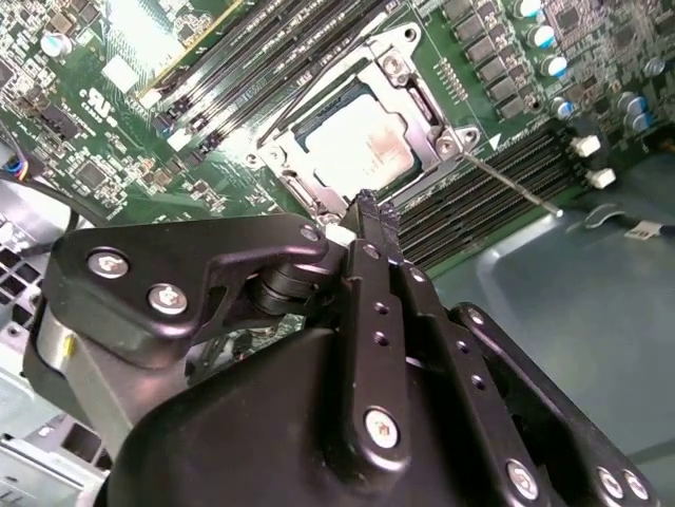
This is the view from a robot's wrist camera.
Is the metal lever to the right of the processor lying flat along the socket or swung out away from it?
Swung out away from it
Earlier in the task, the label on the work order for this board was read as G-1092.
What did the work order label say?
The work order label said G-1092.
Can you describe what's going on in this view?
A black robotic hand with jointed fingers and silver screws reaches over a green circuit board. Its fingertips are near a shiny square processor in a metal socket frame, with rows of long dark memory slots on both sides. A smooth grey metal surface shows at the right.
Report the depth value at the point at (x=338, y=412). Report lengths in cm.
Approximately 6.4 centimetres.
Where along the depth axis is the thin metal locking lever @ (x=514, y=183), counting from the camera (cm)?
Its depth is about 21.5 centimetres.
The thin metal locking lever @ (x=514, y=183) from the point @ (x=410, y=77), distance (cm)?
Approximately 7.7 centimetres.
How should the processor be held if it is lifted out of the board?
By its edges, without touching the contacts
